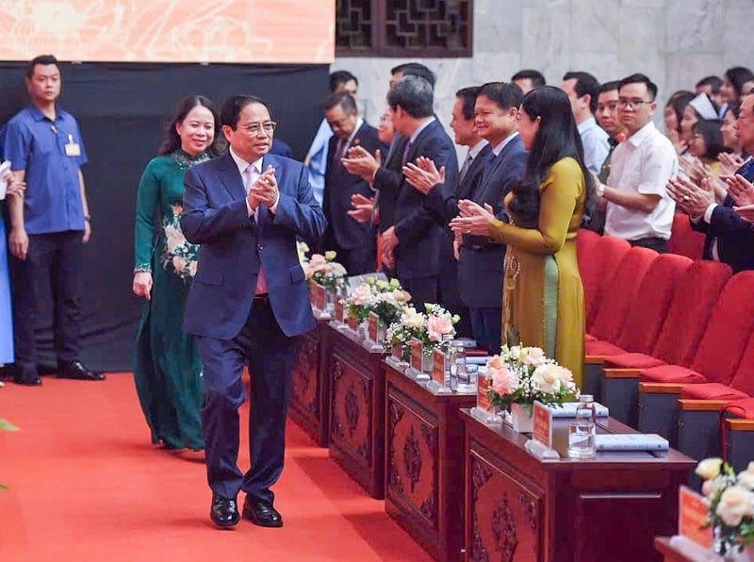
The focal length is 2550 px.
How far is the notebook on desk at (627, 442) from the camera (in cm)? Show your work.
Edges: (595, 442), (669, 442)
Actual size ≈ 18.7 cm
Apparent size = 669 - 595 = 74 px
Depth = focal length * actual size / apparent size = 2550 * 18.7 / 74 = 644.4 cm
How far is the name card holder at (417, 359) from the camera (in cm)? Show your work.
Edges: (422, 342), (416, 380)
Actual size ≈ 13.2 cm
Apparent size = sqrt((422 - 416)^2 + (380 - 342)^2) = 38 px
Depth = focal length * actual size / apparent size = 2550 * 13.2 / 38 = 885.8 cm
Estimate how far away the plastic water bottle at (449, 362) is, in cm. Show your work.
Edges: (447, 335), (452, 389)
Actual size ≈ 17.5 cm
Apparent size = sqrt((452 - 447)^2 + (389 - 335)^2) = 54 px
Depth = focal length * actual size / apparent size = 2550 * 17.5 / 54 = 826.4 cm
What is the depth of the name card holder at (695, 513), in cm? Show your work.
Edges: (681, 486), (711, 548)
Actual size ≈ 13.3 cm
Apparent size = sqrt((711 - 681)^2 + (548 - 486)^2) = 69 px
Depth = focal length * actual size / apparent size = 2550 * 13.3 / 69 = 491.5 cm
